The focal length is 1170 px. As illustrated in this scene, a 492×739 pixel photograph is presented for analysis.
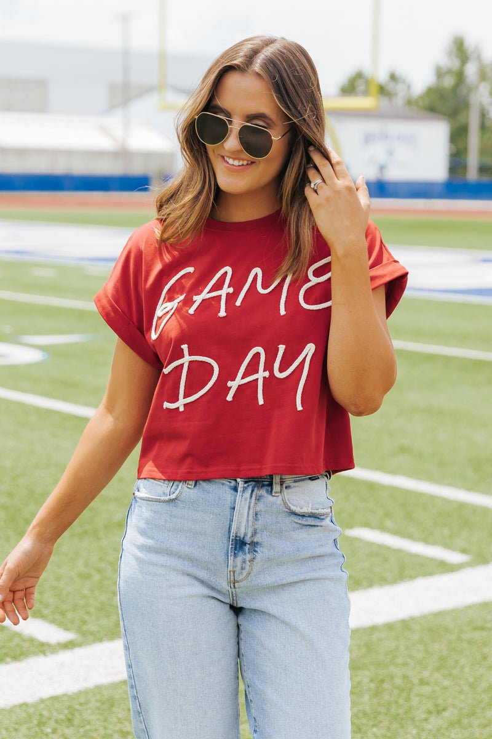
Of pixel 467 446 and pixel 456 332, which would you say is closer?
pixel 467 446

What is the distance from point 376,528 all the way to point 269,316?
338 centimetres

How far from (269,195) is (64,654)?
7.09ft

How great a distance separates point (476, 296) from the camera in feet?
49.4

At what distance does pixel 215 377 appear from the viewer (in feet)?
7.43

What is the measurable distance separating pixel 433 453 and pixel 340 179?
4.92 metres

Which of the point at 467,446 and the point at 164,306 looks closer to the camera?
the point at 164,306

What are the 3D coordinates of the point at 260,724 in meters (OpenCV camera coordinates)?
(0.03, 0.68, 2.22)

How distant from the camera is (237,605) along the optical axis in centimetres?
224

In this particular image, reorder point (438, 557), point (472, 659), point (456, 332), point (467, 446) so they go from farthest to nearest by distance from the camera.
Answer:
point (456, 332)
point (467, 446)
point (438, 557)
point (472, 659)

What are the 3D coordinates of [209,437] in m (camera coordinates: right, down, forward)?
(-0.07, 0.13, 2.26)

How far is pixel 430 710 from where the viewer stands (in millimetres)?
3648

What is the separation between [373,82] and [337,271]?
32011mm

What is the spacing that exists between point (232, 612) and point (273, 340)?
54 centimetres

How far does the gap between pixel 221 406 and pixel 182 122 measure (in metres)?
0.62

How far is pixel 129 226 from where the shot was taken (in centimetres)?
2909

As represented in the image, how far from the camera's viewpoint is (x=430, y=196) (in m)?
53.6

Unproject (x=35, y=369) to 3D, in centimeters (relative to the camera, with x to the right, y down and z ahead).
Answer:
(-171, 0, 945)

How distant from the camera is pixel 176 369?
2314 millimetres

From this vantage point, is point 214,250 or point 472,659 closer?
point 214,250

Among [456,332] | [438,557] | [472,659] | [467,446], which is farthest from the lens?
[456,332]

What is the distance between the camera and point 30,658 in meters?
3.92

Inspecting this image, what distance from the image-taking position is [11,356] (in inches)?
398
